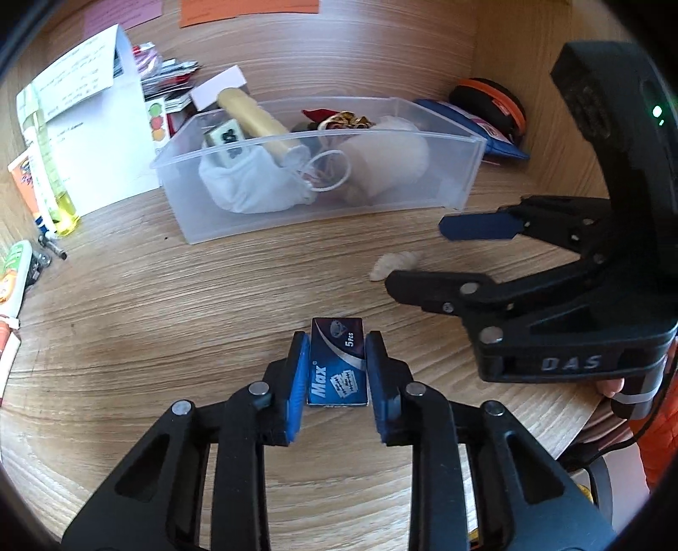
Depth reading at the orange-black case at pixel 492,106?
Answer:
Approx. 0.294 m
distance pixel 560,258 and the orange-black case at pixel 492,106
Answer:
Approx. 0.267 m
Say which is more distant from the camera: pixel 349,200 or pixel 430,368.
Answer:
Pixel 349,200
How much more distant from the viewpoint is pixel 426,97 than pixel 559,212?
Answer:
Approx. 0.288 m
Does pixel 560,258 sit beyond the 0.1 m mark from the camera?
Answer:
Yep
